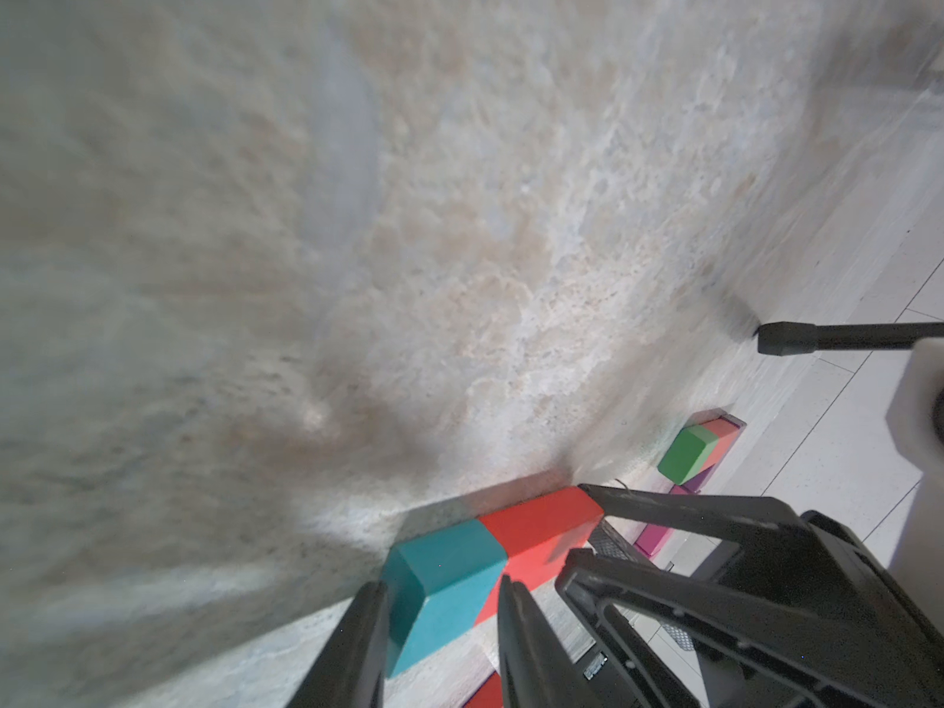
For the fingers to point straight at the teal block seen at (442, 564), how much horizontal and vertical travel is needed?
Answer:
left: 0.001 m and up: 0.005 m
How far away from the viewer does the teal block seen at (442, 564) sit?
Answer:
0.096 m
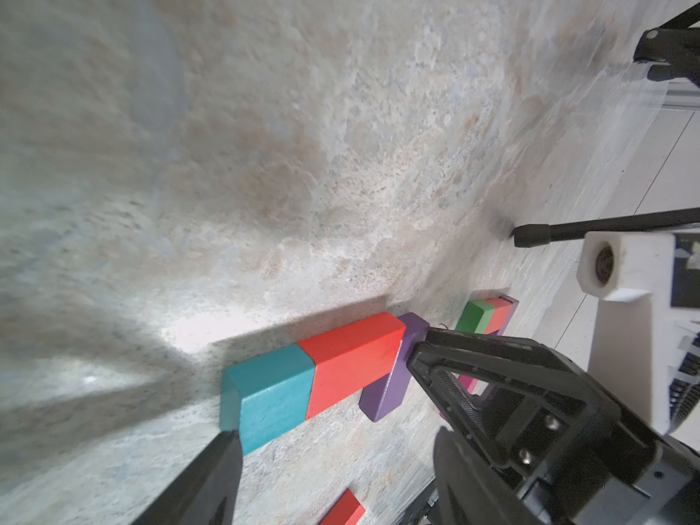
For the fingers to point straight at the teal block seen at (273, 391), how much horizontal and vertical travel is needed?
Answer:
left: 0.022 m and up: 0.011 m
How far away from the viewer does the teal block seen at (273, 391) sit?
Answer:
0.099 m
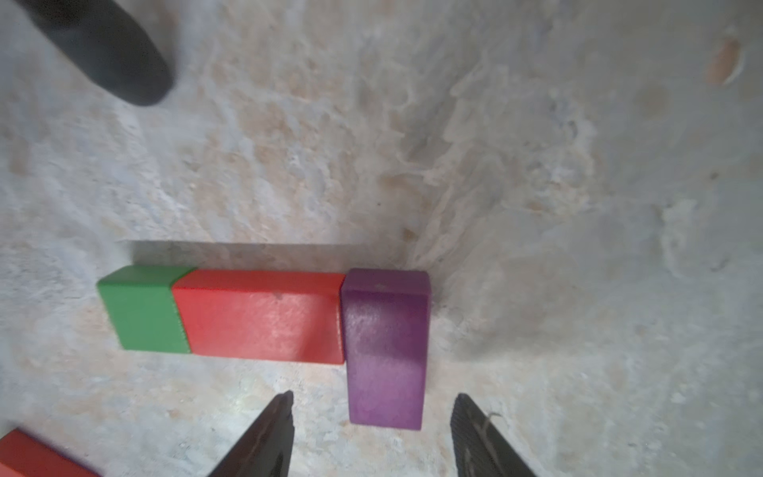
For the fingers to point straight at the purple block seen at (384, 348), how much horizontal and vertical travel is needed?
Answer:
right: 0.004 m and up: 0.018 m
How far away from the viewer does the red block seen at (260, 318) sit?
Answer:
0.097 m
